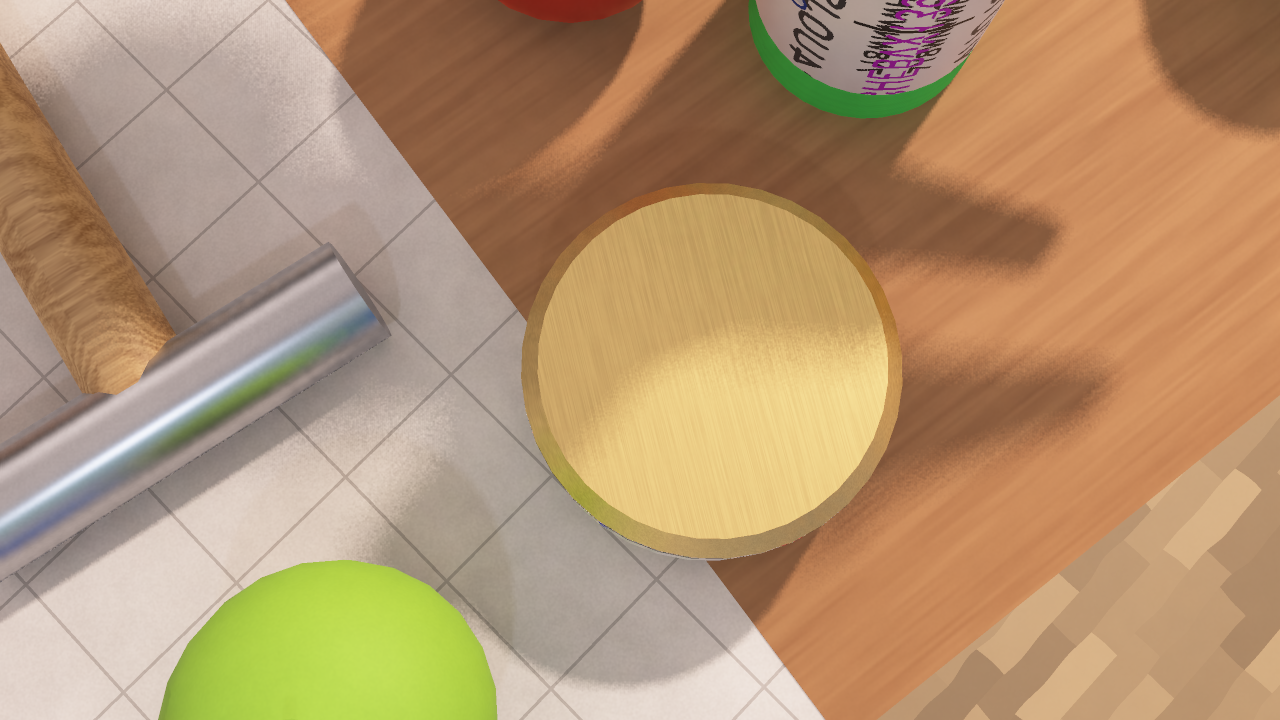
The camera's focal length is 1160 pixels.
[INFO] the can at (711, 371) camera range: 255 millimeters.
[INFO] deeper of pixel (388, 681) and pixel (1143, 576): Pixel (1143, 576).
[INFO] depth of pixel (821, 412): 253 millimeters.
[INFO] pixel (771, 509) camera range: 249 millimeters.
